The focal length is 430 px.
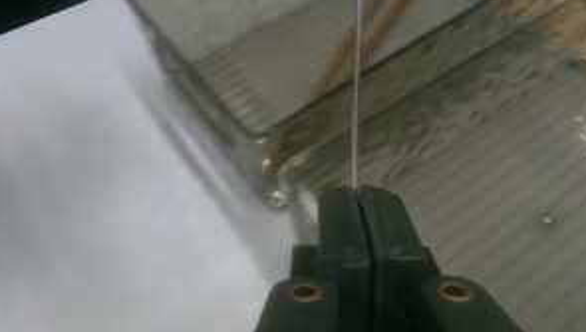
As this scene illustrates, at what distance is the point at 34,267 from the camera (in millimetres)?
256

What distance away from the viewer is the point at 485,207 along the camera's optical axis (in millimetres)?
249

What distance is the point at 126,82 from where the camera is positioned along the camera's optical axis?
0.336 meters

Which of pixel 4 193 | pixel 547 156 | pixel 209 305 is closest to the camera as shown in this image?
pixel 209 305

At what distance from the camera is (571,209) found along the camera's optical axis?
24.4cm

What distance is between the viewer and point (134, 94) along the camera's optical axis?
328 millimetres

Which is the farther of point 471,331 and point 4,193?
point 4,193

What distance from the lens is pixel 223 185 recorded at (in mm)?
277

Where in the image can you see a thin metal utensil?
[354, 72]

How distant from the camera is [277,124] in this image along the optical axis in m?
0.201

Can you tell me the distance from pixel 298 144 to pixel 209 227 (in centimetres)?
8.5

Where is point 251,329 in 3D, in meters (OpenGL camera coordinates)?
(-0.022, -0.086, -0.225)

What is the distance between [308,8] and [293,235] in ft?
0.667

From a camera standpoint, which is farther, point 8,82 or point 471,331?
point 8,82

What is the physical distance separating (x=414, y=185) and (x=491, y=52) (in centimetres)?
8.6

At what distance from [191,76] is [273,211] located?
9.0cm

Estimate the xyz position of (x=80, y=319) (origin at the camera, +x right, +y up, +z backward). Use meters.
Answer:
(-0.115, -0.083, -0.236)

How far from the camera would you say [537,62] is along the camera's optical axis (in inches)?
11.04
